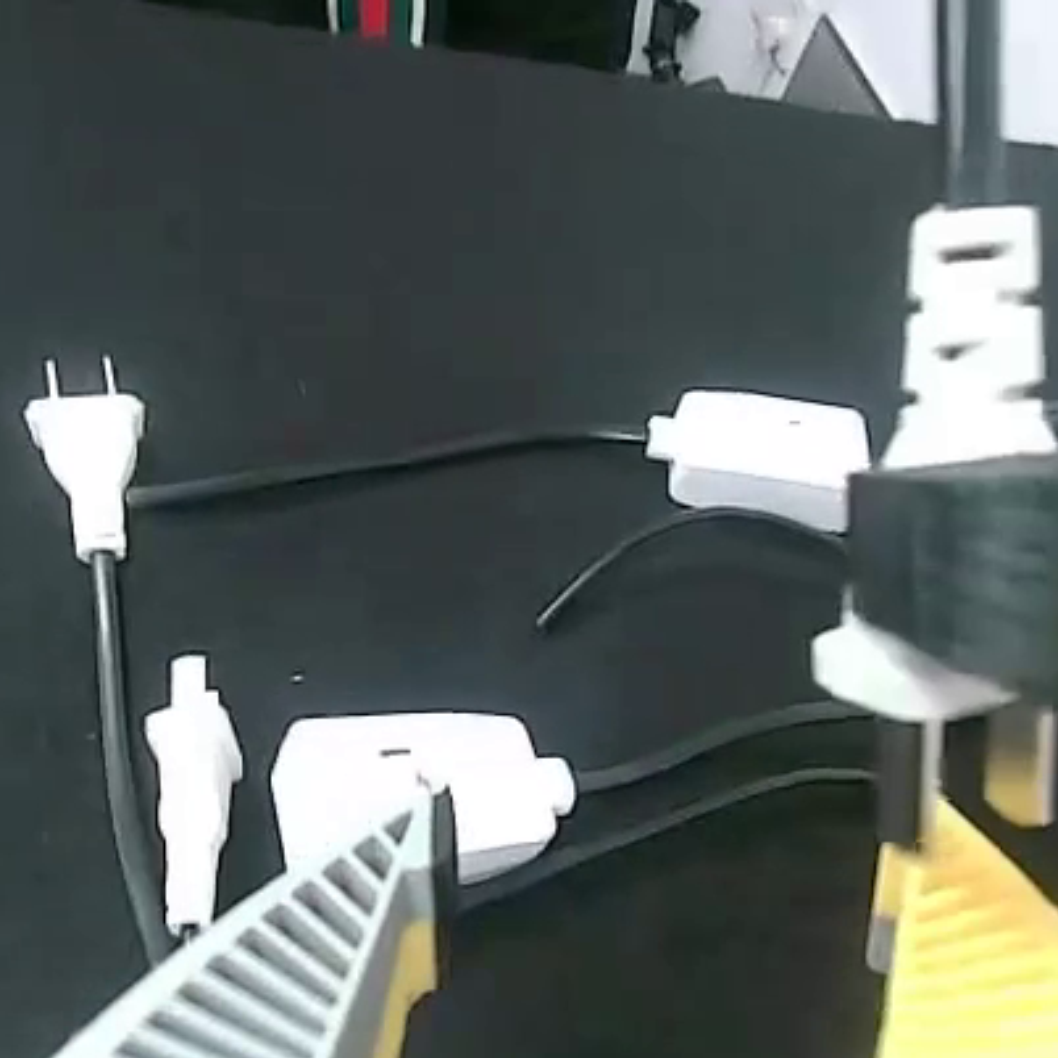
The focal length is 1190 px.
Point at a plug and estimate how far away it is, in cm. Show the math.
Pixel: (188, 735)
Edge pixels: (158, 797), (231, 789)
Size in the image = sqrt((231 - 158)^2 + (797 - 789)^2) = 73 px
Real size ≈ 1.2 cm
Distance from the camera = focal length * real size / size in the image = 1190 * 1.2 / 73 = 19.6 cm
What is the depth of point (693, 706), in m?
0.261
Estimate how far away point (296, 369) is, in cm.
29.4
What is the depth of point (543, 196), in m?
0.367
